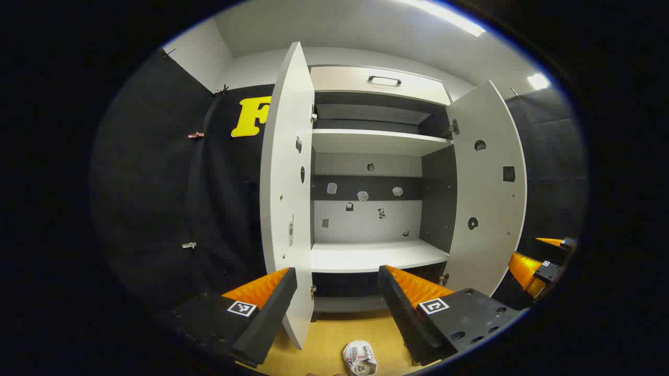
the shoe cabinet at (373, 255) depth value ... 19.6 in
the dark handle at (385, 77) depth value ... 18.5 in
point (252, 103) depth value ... 33.8 in
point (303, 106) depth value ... 12.4 in
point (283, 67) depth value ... 7.6 in
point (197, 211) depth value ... 27.9 in
